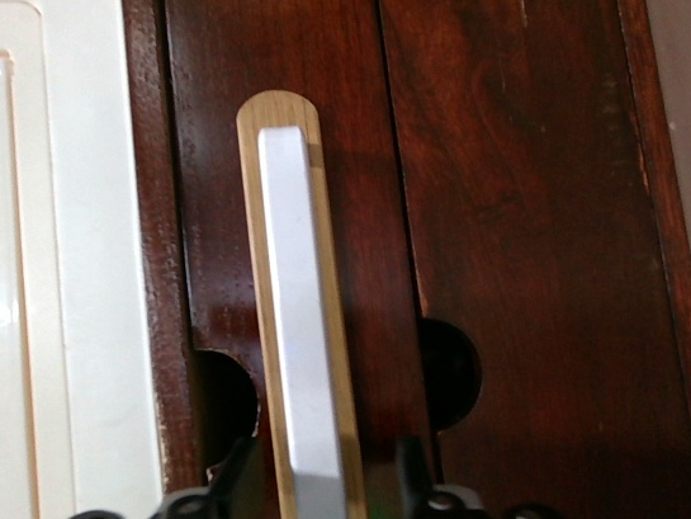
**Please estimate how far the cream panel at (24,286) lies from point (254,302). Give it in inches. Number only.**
3.1

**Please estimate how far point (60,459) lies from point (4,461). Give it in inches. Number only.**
0.7

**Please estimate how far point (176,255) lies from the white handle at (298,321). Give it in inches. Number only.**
2.2

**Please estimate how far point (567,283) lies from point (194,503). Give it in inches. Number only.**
5.6

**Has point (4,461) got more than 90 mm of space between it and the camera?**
yes

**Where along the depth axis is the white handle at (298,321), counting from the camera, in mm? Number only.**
145

